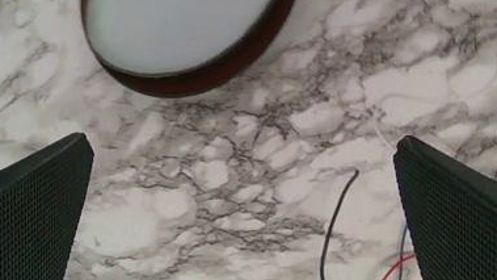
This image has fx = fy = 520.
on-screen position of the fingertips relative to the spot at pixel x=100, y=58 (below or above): below
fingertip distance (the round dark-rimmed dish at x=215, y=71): 23.8 centimetres
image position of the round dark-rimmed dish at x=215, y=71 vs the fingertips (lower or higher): higher
